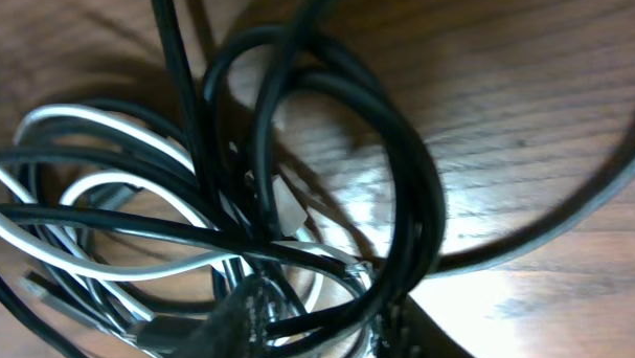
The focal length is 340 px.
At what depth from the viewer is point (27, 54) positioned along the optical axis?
96mm

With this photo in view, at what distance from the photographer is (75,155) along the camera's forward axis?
0.094 metres

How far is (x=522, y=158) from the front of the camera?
0.290 ft

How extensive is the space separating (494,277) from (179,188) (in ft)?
0.333

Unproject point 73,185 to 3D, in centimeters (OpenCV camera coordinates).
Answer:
(-8.2, 0.2, 11.1)

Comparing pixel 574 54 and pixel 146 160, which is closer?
pixel 574 54

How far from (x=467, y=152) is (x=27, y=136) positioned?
13.5 centimetres

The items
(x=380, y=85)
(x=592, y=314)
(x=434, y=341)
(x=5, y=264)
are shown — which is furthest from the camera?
(x=5, y=264)

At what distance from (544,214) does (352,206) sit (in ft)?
0.176

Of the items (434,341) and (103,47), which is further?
(103,47)

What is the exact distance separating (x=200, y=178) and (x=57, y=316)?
0.482 feet

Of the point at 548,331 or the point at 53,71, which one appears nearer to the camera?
the point at 53,71

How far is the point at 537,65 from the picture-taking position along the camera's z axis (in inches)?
3.03

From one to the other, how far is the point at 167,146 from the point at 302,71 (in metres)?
0.044

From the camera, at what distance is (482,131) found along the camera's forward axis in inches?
3.40

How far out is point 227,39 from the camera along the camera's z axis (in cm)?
8.5

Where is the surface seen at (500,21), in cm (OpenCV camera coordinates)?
(3.9, -3.4, 7.4)

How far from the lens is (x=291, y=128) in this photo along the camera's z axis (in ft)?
0.310

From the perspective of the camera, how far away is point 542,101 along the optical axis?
0.264 ft

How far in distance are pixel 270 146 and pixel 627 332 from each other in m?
0.130

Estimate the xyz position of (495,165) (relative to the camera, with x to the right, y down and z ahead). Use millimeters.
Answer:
(47, -3, 91)

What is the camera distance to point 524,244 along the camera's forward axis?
0.102m

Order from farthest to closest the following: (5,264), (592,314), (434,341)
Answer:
1. (5,264)
2. (592,314)
3. (434,341)
